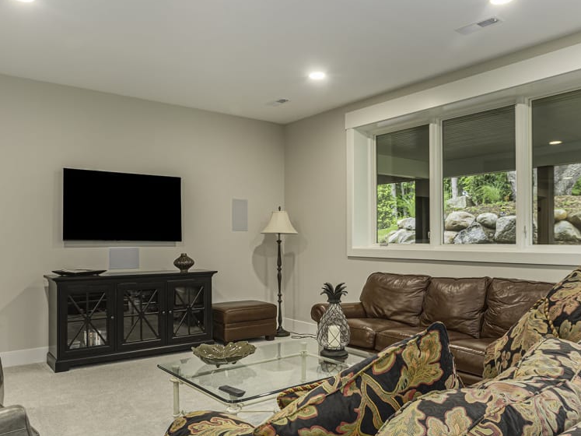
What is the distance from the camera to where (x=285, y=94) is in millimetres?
5215

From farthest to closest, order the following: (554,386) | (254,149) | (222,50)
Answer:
(254,149), (222,50), (554,386)

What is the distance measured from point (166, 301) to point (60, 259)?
110 centimetres

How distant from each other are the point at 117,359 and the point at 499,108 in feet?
13.9

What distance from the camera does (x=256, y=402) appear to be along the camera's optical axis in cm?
238

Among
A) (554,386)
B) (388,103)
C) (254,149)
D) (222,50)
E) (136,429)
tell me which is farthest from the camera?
(254,149)

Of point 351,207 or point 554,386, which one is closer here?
point 554,386

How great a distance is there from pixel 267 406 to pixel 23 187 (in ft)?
10.3

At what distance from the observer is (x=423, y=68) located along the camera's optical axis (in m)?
4.47

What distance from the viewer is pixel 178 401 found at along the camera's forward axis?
3.11 m

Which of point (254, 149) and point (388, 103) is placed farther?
point (254, 149)

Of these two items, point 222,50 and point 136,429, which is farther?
point 222,50

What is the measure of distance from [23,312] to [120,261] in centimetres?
100

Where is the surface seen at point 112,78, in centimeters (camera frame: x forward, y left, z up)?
(472, 167, 130)

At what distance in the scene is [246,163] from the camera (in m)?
6.16

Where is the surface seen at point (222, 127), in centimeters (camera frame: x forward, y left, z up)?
(598, 82, 107)

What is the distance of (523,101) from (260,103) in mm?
2689

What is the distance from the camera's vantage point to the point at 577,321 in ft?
6.65

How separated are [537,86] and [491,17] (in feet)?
2.89

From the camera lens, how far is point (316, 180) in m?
5.98

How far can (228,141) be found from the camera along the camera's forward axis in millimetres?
6033

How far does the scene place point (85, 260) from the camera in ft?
16.4

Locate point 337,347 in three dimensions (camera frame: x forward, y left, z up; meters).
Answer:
(3.19, -0.31, -0.85)
